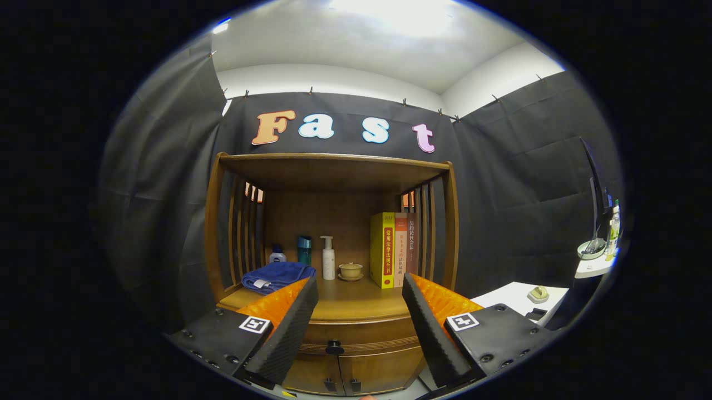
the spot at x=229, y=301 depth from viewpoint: 33.1 cm
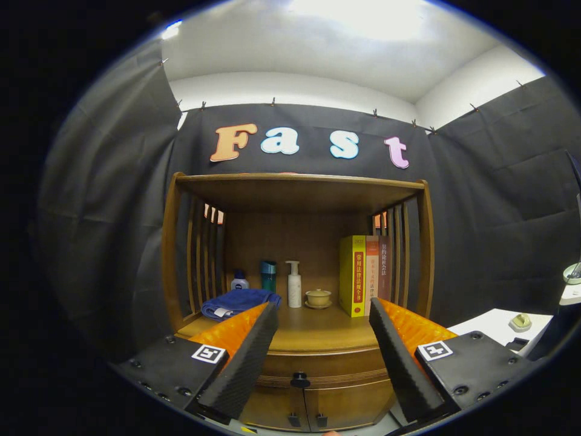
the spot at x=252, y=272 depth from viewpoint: 83.4 cm
